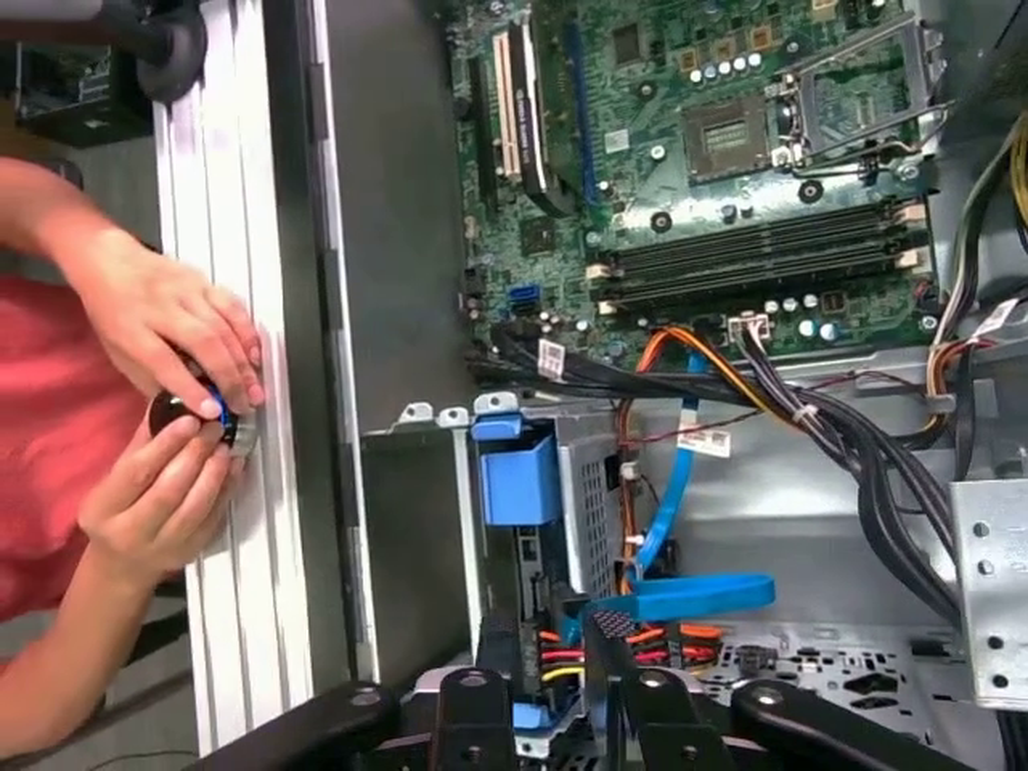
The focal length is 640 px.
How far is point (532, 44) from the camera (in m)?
0.305
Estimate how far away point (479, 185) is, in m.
0.389
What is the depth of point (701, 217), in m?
0.340
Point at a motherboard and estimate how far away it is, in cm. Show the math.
Position in the image: (704, 164)
Endpoints: (462, 185), (932, 172)
Size in the image = √((932 − 462)² + (185 − 172)²) = 470 px
Real size ≈ 25.3 cm
Distance = focal length × real size ÷ size in the image = 640 × 25.3 ÷ 470 = 34.5 cm
